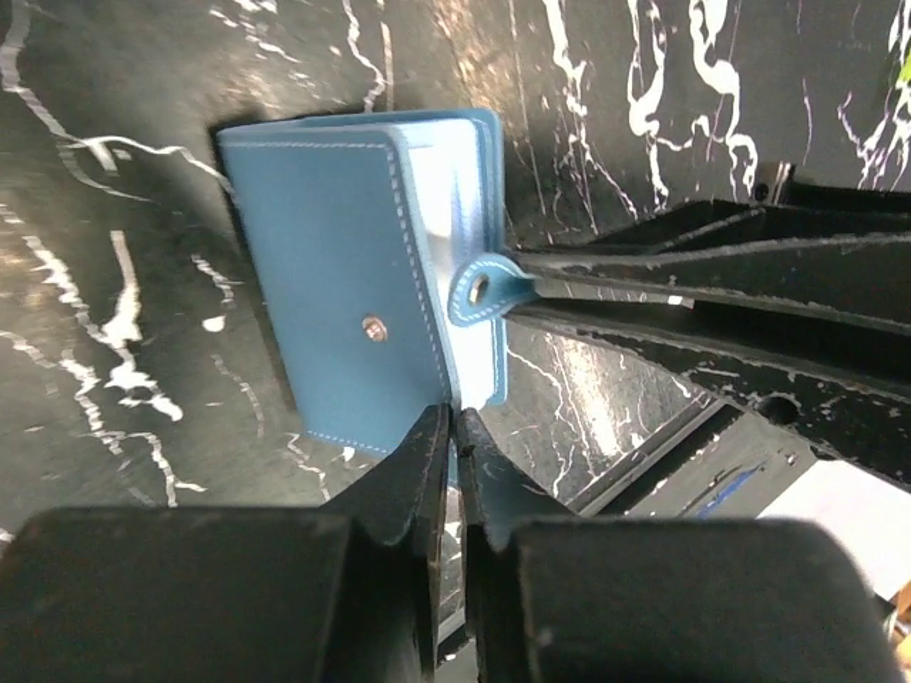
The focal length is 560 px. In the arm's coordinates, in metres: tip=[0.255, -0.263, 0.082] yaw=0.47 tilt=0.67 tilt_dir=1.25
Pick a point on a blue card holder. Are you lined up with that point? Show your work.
Blue card holder: pixel (365, 209)
Spot straight below the gripper: (357, 330)
Error right in the picture: about -0.015 m
Error up in the picture: about 0.055 m
Picture right, in the arm's axes = (cos(yaw), sin(yaw)) = (cos(0.47), sin(0.47)) = (0.892, 0.453)
Picture up, in the arm's axes = (-sin(yaw), cos(yaw)) = (-0.453, 0.892)
Move = error right * picture right + error up * picture up = -0.015 * (0.892, 0.453) + 0.055 * (-0.453, 0.892) = (-0.038, 0.042) m
Goal = tip + move = (0.255, -0.263) + (-0.038, 0.042) = (0.217, -0.221) m
Distance to move = sqrt((-0.038)^2 + 0.042^2) = 0.057 m
Lined up (within 0.02 m)? 0.057 >= 0.02, so no
